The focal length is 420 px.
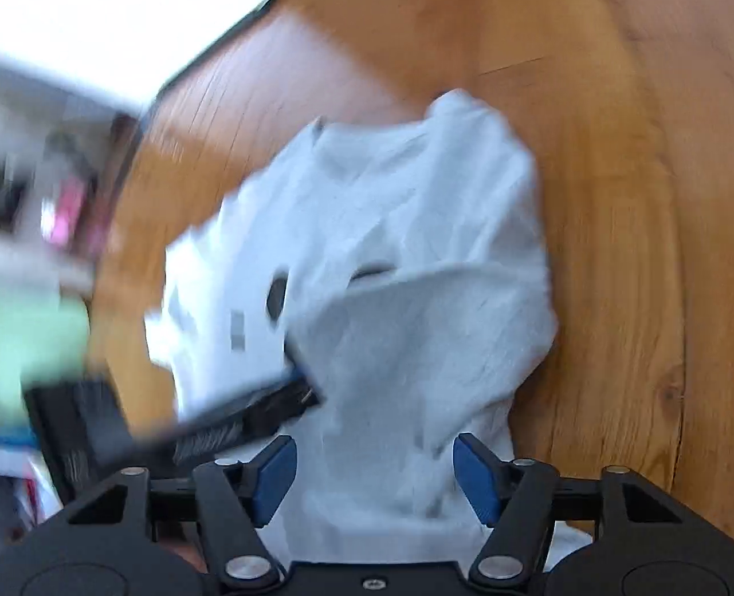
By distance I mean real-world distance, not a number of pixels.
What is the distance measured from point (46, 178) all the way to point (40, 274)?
1299 mm

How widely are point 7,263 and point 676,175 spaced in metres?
1.283

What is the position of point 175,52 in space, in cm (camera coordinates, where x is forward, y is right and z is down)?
(103.8, -55.9, -74.6)

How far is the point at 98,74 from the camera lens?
3.650ft

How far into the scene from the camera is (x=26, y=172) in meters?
1.645

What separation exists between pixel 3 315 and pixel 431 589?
1.184m

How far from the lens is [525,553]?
0.182ft

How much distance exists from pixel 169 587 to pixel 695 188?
31.5 centimetres

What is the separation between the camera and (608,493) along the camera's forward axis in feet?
0.237

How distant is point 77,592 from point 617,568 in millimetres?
81

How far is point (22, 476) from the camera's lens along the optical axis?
2.309 feet

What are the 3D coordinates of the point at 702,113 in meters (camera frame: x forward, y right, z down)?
(0.217, 0.235, -0.143)

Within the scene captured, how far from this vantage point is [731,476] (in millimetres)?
153

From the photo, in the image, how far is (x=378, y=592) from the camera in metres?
0.049

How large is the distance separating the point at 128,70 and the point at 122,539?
151.2 cm

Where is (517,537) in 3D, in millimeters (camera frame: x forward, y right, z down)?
(61, 25, 39)

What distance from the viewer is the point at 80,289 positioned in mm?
990

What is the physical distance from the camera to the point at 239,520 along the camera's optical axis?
67mm
